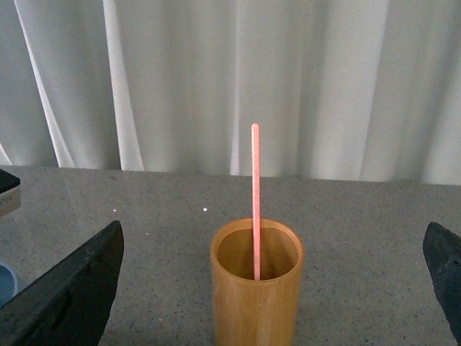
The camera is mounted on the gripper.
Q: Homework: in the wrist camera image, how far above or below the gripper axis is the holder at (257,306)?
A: Down: 18.9 cm.
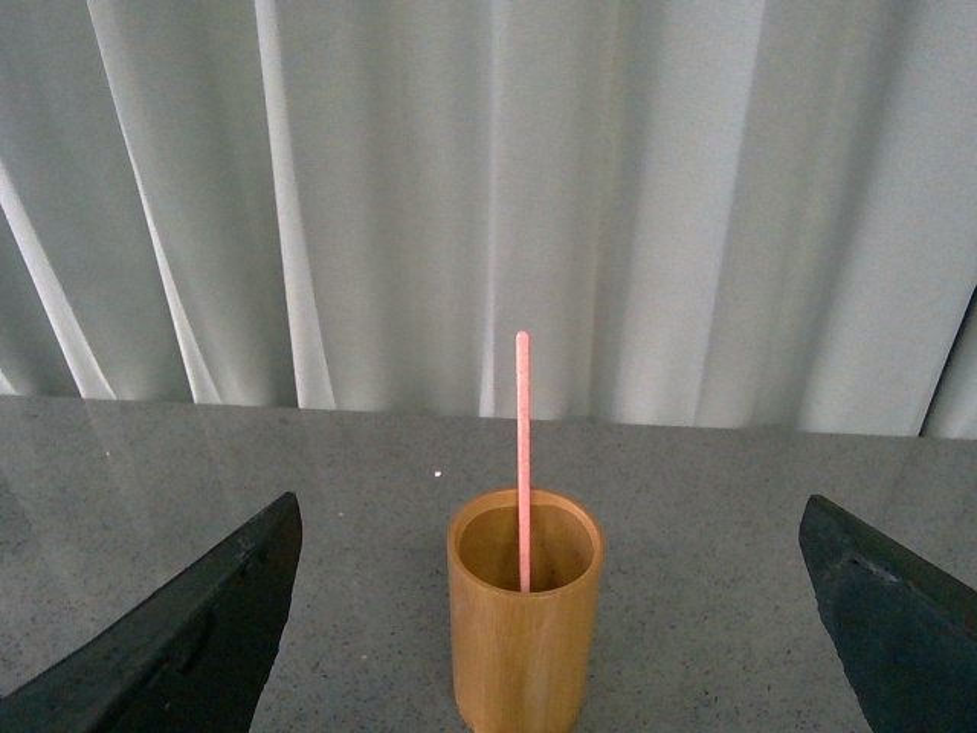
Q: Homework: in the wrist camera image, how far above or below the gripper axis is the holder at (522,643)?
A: Down: 19.5 cm.
